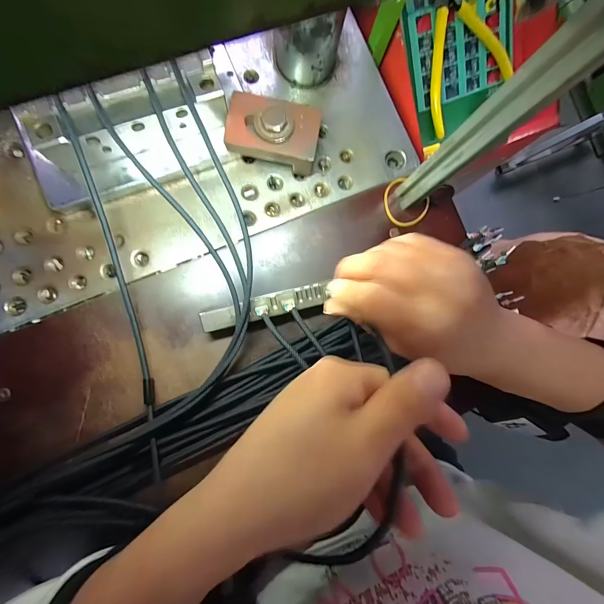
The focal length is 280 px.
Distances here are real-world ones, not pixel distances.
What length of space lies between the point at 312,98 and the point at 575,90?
1732 mm

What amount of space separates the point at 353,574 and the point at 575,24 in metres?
0.33

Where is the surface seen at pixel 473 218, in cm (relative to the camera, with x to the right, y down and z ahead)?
(84.1, -41.1, 137.8)

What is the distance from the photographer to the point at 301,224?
25.6 cm

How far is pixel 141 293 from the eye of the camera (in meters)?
0.24

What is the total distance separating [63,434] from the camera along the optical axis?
0.723 ft

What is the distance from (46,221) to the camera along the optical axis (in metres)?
0.23

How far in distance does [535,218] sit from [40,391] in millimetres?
1707

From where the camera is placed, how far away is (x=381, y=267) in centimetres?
15.6

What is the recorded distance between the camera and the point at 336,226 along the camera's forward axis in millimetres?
260

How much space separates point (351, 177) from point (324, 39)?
10.4cm

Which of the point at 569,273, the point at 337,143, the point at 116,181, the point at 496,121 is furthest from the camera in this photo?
the point at 569,273

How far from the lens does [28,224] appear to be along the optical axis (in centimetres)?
22.7

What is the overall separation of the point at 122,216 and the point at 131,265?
4.2 centimetres

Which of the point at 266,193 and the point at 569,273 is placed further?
the point at 569,273

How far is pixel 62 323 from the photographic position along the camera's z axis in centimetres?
22.8

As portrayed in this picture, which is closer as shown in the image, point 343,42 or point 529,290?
point 343,42

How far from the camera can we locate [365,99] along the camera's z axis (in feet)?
0.89

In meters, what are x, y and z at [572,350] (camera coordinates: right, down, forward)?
(0.180, 0.033, 0.186)

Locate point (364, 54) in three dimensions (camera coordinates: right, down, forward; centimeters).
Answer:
(6.1, -24.1, 27.3)

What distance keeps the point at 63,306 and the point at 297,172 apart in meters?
0.23

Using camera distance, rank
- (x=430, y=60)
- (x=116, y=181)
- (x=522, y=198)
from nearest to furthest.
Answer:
1. (x=116, y=181)
2. (x=430, y=60)
3. (x=522, y=198)

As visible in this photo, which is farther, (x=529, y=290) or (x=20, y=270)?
(x=529, y=290)
